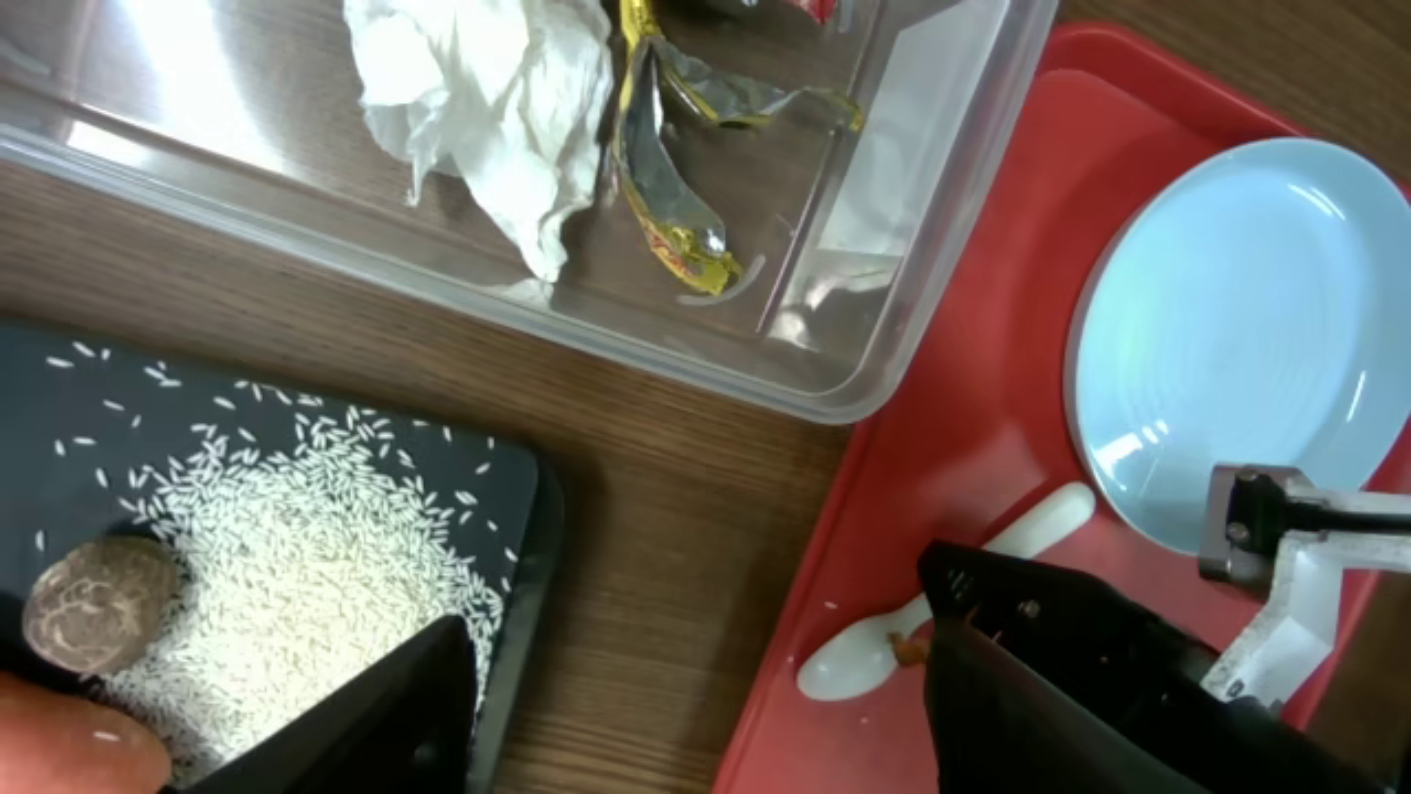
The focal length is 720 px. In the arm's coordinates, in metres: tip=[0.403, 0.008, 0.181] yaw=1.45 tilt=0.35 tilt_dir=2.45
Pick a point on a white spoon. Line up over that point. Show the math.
White spoon: at (849, 664)
Going straight down, the gripper lands at: (608, 407)
Offset right in the image ≈ 0.104 m
Offset up in the image ≈ -0.118 m
Image right, in the arm's axes = (cos(yaw), sin(yaw)) = (cos(1.45), sin(1.45)) = (0.121, 0.993)
Image up, in the arm's axes = (-sin(yaw), cos(yaw)) = (-0.993, 0.121)
Move = offset right × image right + offset up × image up = 0.104 × (0.121, 0.993) + (-0.118) × (-0.993, 0.121) = (0.130, 0.089) m
New position = tip + move = (0.403, 0.008) + (0.130, 0.089) = (0.533, 0.097) m
Length of the move = √(0.130² + 0.089²) = 0.158 m
Lined up before moving (within 0.02 m)? 0.158 ≥ 0.02, so no
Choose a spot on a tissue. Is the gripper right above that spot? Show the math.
Tissue: at (481, 69)
Going straight down, the gripper lands at: (608, 407)
Offset right in the image ≈ -0.040 m
Offset up in the image ≈ 0.113 m
Image right, in the arm's axes = (cos(yaw), sin(yaw)) = (cos(1.45), sin(1.45)) = (0.121, 0.993)
Image up, in the arm's axes = (-sin(yaw), cos(yaw)) = (-0.993, 0.121)
Move = offset right × image right + offset up × image up = -0.040 × (0.121, 0.993) + 0.113 × (-0.993, 0.121) = (-0.117, -0.026) m
New position = tip + move = (0.403, 0.008) + (-0.117, -0.026) = (0.286, -0.018) m
Length of the move = √((-0.117)² + (-0.026)²) = 0.120 m
Lined up (within 0.02 m)? 0.120 ≥ 0.02, so no
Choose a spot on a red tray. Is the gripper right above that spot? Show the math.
Red tray: at (962, 453)
Going straight down, the gripper lands at: (608, 407)
Offset right in the image ≈ 0.153 m
Offset up in the image ≈ -0.025 m
Image right, in the arm's axes = (cos(yaw), sin(yaw)) = (cos(1.45), sin(1.45)) = (0.121, 0.993)
Image up, in the arm's axes = (-sin(yaw), cos(yaw)) = (-0.993, 0.121)
Move = offset right × image right + offset up × image up = 0.153 × (0.121, 0.993) + (-0.025) × (-0.993, 0.121) = (0.043, 0.149) m
New position = tip + move = (0.403, 0.008) + (0.043, 0.149) = (0.446, 0.157) m
Length of the move = √(0.043² + 0.149²) = 0.155 m
Lined up (within 0.02 m)? 0.155 ≥ 0.02, so no
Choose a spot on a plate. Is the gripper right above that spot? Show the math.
Plate: at (1242, 362)
Going straight down, the gripper lands at: (608, 407)
Offset right in the image ≈ 0.294 m
Offset up in the image ≈ 0.013 m
Image right, in the arm's axes = (cos(yaw), sin(yaw)) = (cos(1.45), sin(1.45)) = (0.121, 0.993)
Image up, in the arm's axes = (-sin(yaw), cos(yaw)) = (-0.993, 0.121)
Move = offset right × image right + offset up × image up = 0.294 × (0.121, 0.993) + 0.013 × (-0.993, 0.121) = (0.023, 0.294) m
New position = tip + move = (0.403, 0.008) + (0.023, 0.294) = (0.426, 0.302) m
Length of the move = √(0.023² + 0.294²) = 0.295 m
Lined up (within 0.02 m)? 0.295 ≥ 0.02, so no
